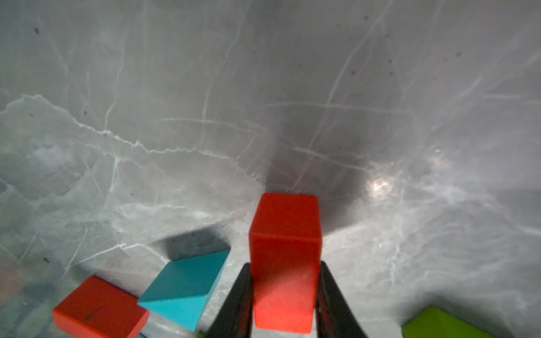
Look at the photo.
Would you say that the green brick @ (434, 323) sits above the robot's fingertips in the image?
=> no
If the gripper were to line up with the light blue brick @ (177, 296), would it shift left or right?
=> left
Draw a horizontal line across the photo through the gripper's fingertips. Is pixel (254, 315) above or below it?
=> below
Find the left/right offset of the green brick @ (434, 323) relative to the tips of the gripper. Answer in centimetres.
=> right: 9.0 centimetres
